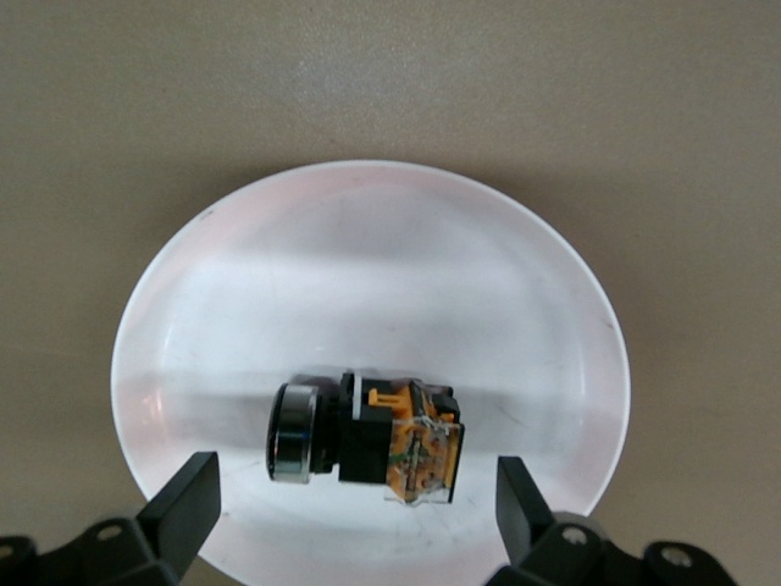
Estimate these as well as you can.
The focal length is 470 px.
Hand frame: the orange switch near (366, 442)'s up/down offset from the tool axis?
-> up: 0.010 m
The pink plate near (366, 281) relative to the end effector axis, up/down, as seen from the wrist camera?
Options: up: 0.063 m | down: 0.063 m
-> up: 0.063 m
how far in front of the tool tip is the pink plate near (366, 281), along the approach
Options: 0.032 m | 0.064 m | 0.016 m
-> 0.016 m
